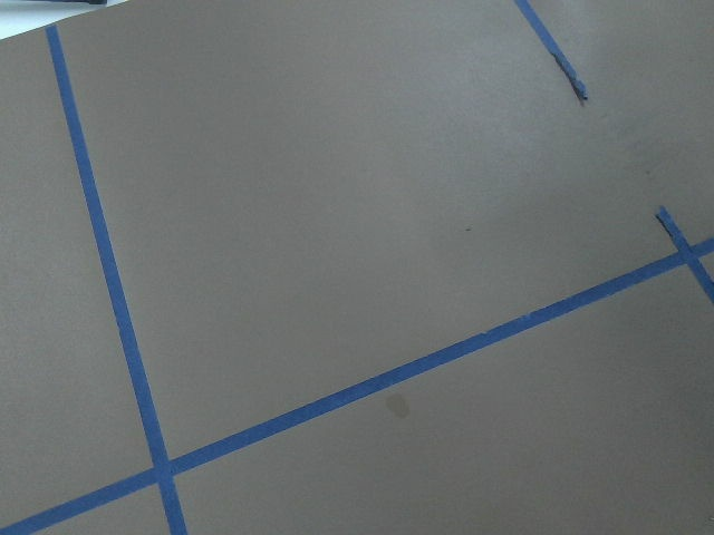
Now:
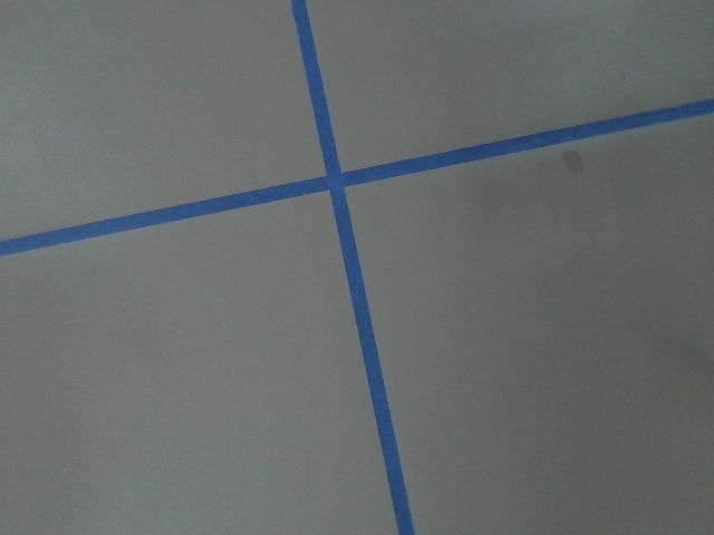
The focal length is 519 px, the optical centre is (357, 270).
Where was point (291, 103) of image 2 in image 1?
[114, 397]
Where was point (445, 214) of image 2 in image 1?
[279, 486]
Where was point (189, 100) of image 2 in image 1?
[11, 413]
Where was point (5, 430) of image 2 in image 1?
out of view
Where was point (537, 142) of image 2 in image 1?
[359, 393]
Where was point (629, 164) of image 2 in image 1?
[452, 398]
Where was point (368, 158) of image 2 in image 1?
[195, 441]
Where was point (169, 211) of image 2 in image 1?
out of view
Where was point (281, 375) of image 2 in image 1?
out of view
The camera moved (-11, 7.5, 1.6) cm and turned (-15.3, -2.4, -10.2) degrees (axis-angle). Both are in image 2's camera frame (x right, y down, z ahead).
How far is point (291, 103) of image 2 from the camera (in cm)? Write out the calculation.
Same point in image 1: (114, 397)
Lens distortion: small
With the camera's turn undone = (114, 397) rotated by (15.3, 2.4, 10.2) degrees = (138, 214)
Disparity in x = 138 - 291 = -153 px
Pixels from centre = 138 - 357 = -219 px
Depth = (focal length · move right - pixels from centre · move ahead) / disparity = (519 · (-11) - (-219) · 1.6) / (-153) = (-5709 - (-350.4)) / (-153) = -5358.6 / (-153) = 35.0 cm
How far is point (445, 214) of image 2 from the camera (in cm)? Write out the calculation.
Same point in image 1: (279, 486)
Lens distortion: small
With the camera's turn undone = (279, 486) rotated by (15.3, 2.4, 10.2) degrees = (283, 323)
Disparity in x = 283 - 445 = -162 px
Pixels from centre = 283 - 357 = -74 px
Depth = (focal length · move right - pixels from centre · move ahead) / disparity = (519 · (-11) - (-74) · 1.6) / (-162) = (-5709 - (-118.4)) / (-162) = -5590.6 / (-162) = 34.5 cm
